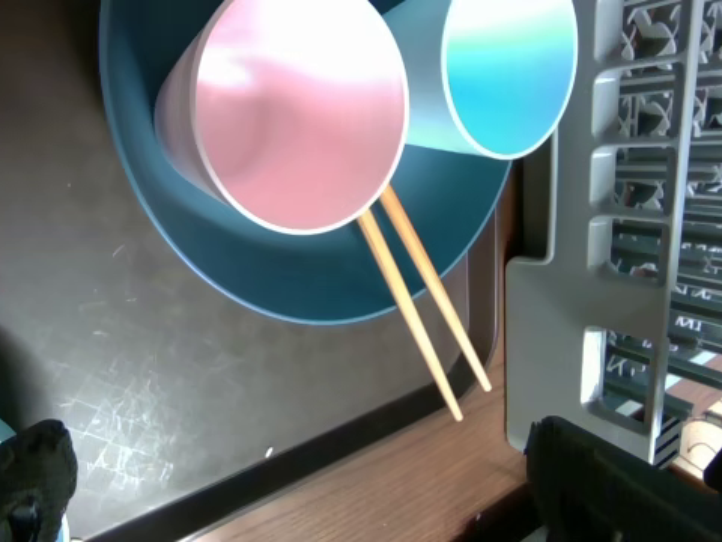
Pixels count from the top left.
### How far sideways must you move the gripper to be aligned with the light blue cup at pixel (x=489, y=50)? No need to be exact. Don't use digits.
Eighty-two millimetres to the right.

### In the end effector's frame, what displacement reaches the pink cup at pixel (x=282, y=106)? No need to be exact. Don't use digits.
Six millimetres to the left; forty-three millimetres up; one hundred fifty millimetres forward.

### From the tips of the fingers, how far forward along the approach axis is the light blue cup at pixel (x=489, y=50)? No need to be exact. Don't use digits.
One hundred fifty-six millimetres.

### by how far is the light blue cup at pixel (x=489, y=50) above or below the gripper axis in the wrist cam image
No need to be exact. Don't use digits.
Sixty-six millimetres up.

